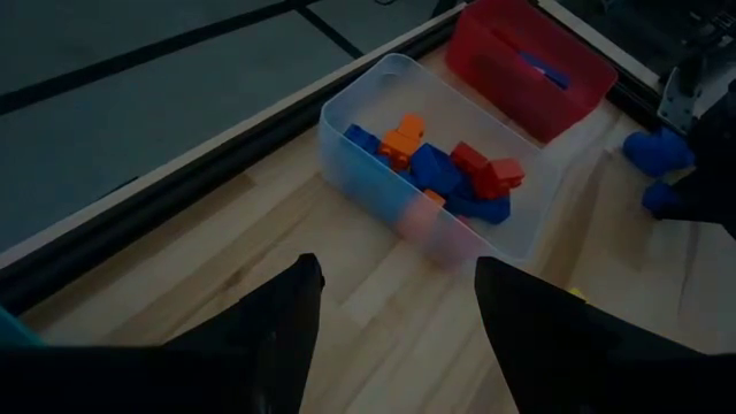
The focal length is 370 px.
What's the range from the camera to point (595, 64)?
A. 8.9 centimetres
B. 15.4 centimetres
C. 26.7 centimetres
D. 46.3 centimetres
D
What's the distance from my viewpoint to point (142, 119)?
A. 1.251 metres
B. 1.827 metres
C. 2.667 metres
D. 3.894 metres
A
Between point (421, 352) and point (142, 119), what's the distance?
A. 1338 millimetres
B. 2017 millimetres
A
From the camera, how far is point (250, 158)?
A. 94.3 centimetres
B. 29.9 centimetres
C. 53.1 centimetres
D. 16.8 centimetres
B
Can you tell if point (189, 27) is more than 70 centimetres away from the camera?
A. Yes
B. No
A
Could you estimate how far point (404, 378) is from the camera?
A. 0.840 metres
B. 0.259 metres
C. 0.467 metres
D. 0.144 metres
B
